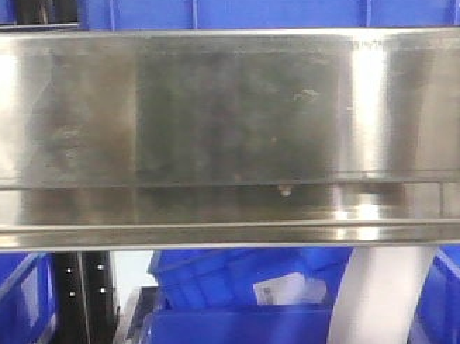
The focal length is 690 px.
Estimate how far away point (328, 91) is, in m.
0.302
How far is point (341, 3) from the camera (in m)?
0.545
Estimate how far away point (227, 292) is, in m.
0.966
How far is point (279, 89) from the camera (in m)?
0.302
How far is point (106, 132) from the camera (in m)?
0.306
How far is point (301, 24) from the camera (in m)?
0.550
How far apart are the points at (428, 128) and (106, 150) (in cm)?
14.3
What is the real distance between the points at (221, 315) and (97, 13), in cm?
52.1
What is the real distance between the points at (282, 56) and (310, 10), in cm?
26.7
